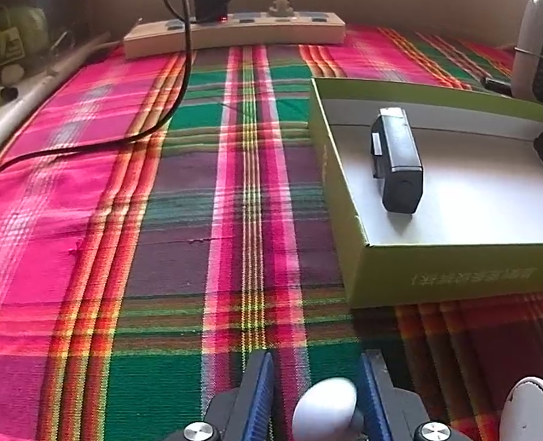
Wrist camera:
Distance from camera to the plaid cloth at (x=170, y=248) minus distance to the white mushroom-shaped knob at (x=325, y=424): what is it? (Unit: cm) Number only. 7.8
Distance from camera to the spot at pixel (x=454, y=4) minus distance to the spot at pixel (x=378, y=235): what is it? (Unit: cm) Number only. 31.8
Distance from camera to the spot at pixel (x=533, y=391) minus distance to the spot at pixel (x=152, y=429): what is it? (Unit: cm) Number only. -2.1
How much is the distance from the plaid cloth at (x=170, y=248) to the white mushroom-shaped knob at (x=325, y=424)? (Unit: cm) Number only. 10.8
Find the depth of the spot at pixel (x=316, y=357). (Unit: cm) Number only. 12.7
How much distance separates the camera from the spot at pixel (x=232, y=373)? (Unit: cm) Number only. 12.3
